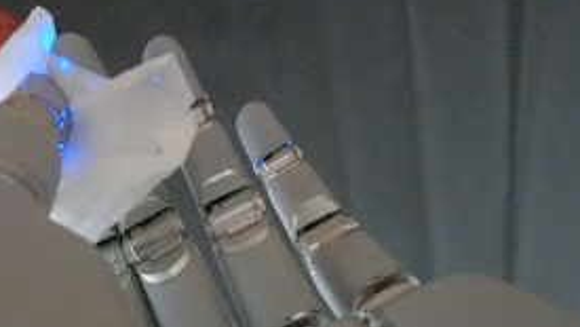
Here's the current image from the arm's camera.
Query: nearer the camera? pixel (112, 1) or pixel (522, 117)
Result: pixel (522, 117)
Query: What distance is there between pixel (522, 117) and pixel (503, 30) (millimeters)?
Result: approximately 81 mm
Query: Along the viewing direction, how far away is pixel (503, 30) (millimeters)?
Result: approximately 524 mm
Query: Judge whether pixel (370, 131) lies more than 1200 mm away from the camera. (yes/no)
Result: no
Query: What distance is pixel (568, 186) from the camera at (millimeters)?
Result: approximately 564 mm
Query: Tell me the distance from the viewpoint to pixel (433, 87). In millimeters, please.
Result: approximately 564 mm
Query: How far away does pixel (513, 176) sit from the point where this was shot (millimeters)?
Result: approximately 577 mm
